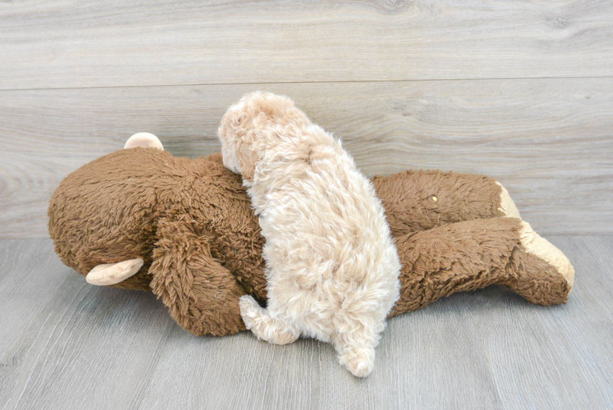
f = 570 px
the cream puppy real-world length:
29.5 cm
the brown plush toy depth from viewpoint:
58.3 cm
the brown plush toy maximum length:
54.7 cm
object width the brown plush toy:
18.3 cm
